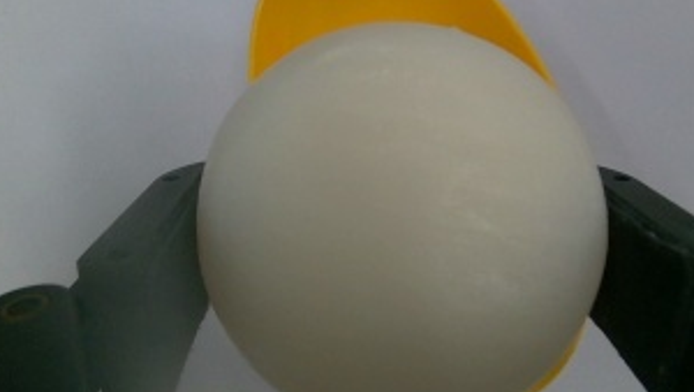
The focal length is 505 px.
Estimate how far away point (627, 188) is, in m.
0.08
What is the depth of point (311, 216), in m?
0.07
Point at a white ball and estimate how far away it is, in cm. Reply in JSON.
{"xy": [401, 233], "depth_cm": 6.8}
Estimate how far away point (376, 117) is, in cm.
7.0
